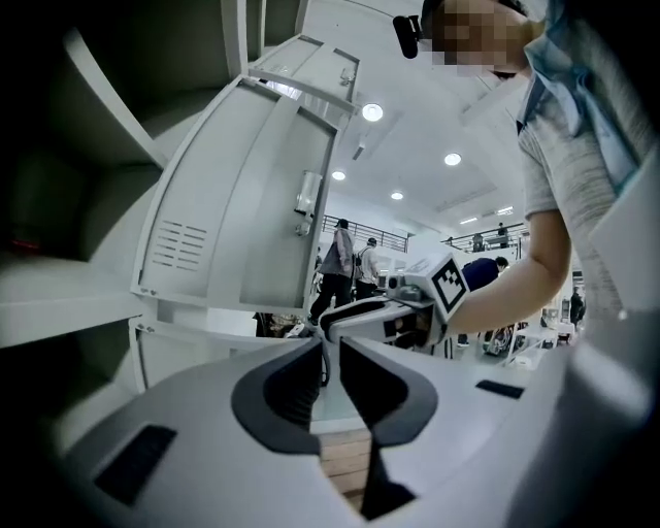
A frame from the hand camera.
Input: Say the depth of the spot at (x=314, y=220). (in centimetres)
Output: 26.1 centimetres
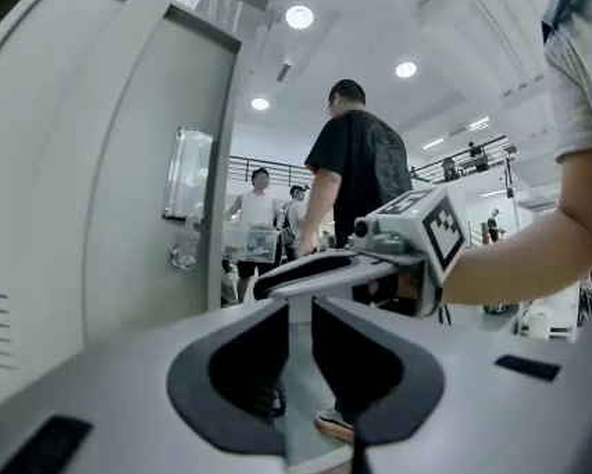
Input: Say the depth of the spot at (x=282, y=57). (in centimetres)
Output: 325.7 centimetres
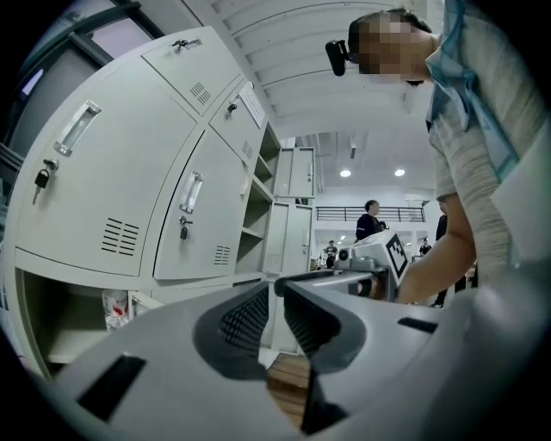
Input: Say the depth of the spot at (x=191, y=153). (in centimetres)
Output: 27.9 centimetres
